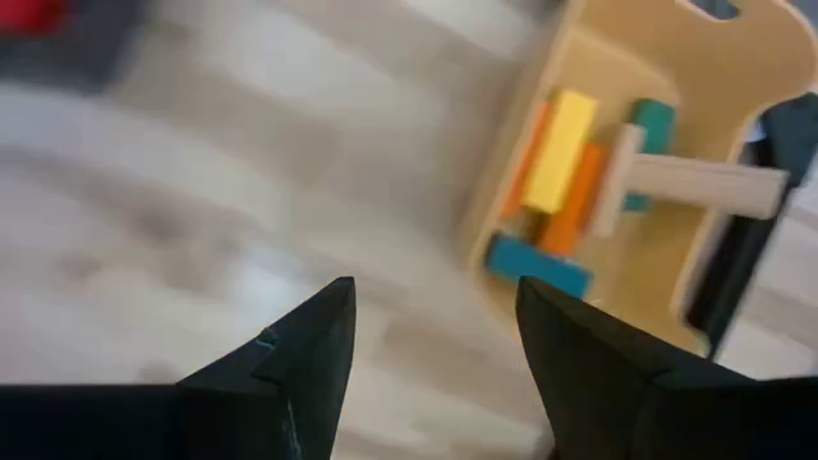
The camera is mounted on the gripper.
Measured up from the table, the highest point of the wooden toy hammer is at 7.0 centimetres.
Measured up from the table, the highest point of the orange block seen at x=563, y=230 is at 2.2 centimetres.
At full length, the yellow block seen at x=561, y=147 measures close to 6.9 centimetres.
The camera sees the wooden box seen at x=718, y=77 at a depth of 23.2 centimetres.
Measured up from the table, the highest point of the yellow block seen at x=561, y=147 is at 3.2 centimetres.
